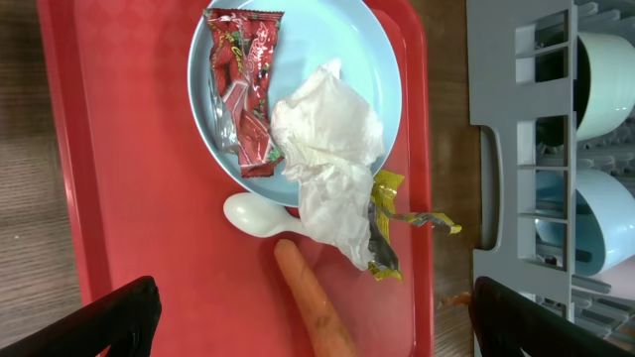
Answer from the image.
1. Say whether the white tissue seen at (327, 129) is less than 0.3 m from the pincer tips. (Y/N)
Y.
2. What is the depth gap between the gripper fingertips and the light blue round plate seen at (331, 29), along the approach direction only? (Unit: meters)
0.235
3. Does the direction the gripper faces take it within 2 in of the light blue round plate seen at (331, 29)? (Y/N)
N.
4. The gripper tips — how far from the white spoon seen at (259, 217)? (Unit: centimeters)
16.2
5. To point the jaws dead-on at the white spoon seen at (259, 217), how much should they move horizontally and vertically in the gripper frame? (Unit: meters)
left: 0.045, down: 0.065
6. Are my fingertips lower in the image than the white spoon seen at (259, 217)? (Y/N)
Y.
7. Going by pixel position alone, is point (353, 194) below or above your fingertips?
Above.
